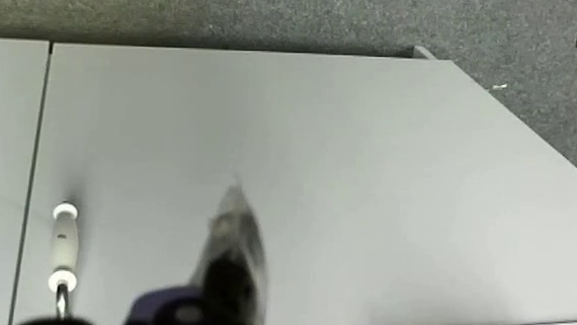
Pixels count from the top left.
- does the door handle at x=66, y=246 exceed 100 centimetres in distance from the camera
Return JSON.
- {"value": false}
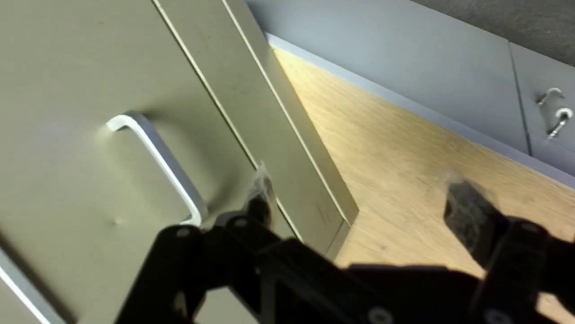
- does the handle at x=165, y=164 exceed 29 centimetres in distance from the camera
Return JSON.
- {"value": false}
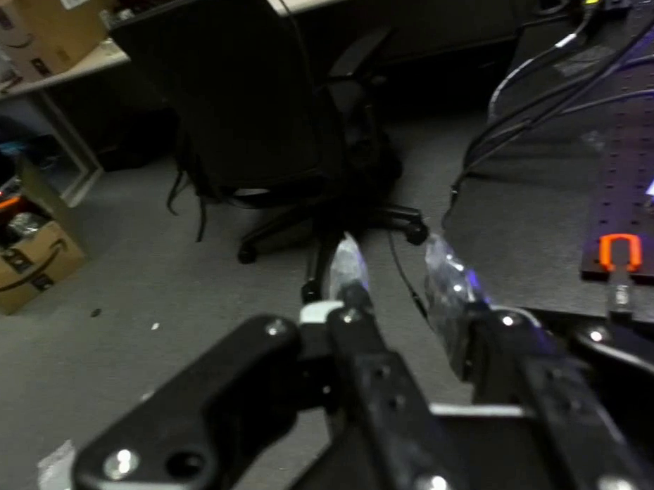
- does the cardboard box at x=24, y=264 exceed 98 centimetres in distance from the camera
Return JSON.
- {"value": true}
